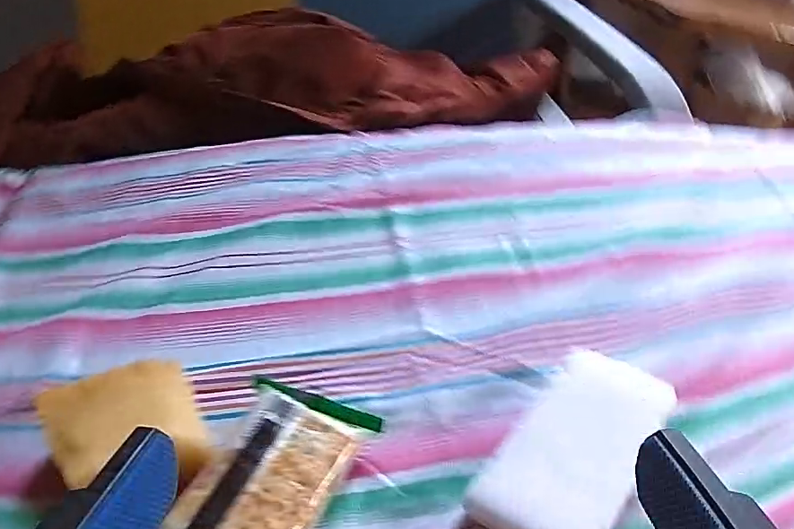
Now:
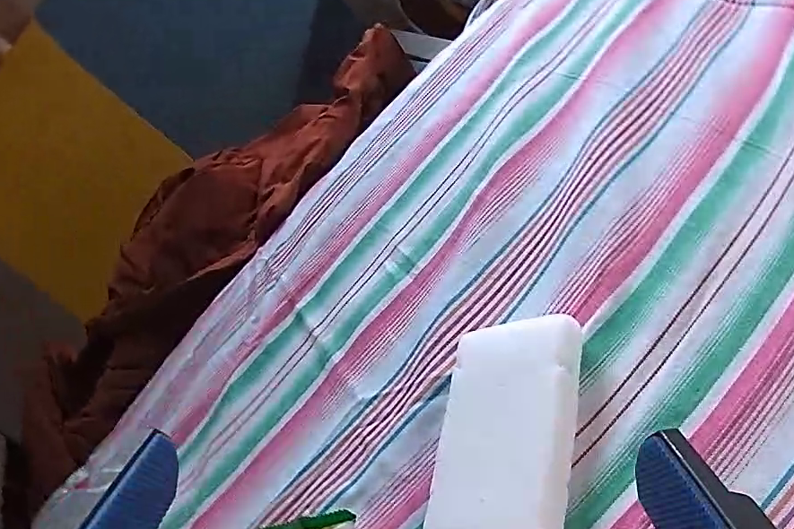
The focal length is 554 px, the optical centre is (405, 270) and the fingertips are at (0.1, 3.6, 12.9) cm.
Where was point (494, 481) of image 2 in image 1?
[568, 481]
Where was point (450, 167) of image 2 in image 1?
[593, 214]
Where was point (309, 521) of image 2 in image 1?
[323, 404]
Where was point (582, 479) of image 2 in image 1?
[623, 519]
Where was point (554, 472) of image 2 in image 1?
[625, 504]
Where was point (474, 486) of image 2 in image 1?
[545, 474]
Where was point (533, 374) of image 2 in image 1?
[639, 418]
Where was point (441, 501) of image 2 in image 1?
[505, 469]
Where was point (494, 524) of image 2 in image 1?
[552, 517]
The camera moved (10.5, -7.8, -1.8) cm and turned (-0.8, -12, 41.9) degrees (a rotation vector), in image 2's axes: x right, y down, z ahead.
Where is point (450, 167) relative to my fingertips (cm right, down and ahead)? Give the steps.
In image 1: (593, 214)
Lens distortion: small
Without the rotation = (593, 214) rotated by (0.8, 12, -41.9) degrees = (624, 38)
Shift in x = 624 − 450 = 174 px
Pixels from centre = 624 − 405 = 219 px
Depth = (focal length × move right − pixels from centre × move ahead) / shift = (554 × 10.5 − 219 × (-1.8)) / 174 = (5817 − (-394.2)) / 174 = 6211.2 / 174 = 35.7 cm
Right of the camera ≈ 3.0 cm
Down from the camera ≈ -6.8 cm
Offset = (right, down, depth) − fingertips = (3.0, -6.8, 35.7) − (0.1, 3.6, 12.9) = (2.9, -10.4, 22.8) cm
Is that point where the fingertips would close? no
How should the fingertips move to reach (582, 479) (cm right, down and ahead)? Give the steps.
In image 1: (623, 519)
Lens distortion: too large to triangulate
Depth by eye ≈ 19.5 cm
Right of the camera ≈ 6.8 cm
Down from the camera ≈ 8.1 cm
Offset = (right, down, depth) − fingertips = (6.8, 8.1, 19.5) − (0.1, 3.6, 12.9) = (6.7, 4.5, 6.6) cm
Is that point where the fingertips would close? no
